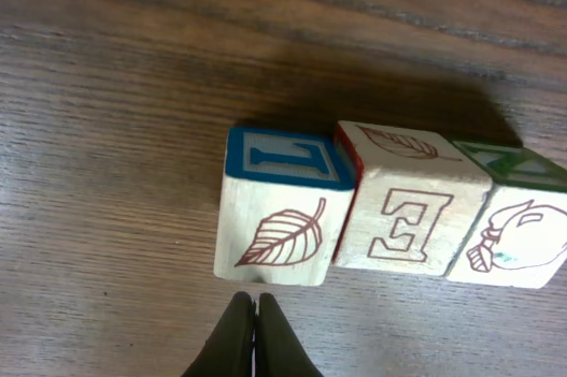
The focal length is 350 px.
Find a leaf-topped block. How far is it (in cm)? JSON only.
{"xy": [424, 185], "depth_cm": 7.7}
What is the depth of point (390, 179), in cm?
7.6
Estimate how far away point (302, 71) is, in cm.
9.4
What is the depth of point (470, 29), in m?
0.090
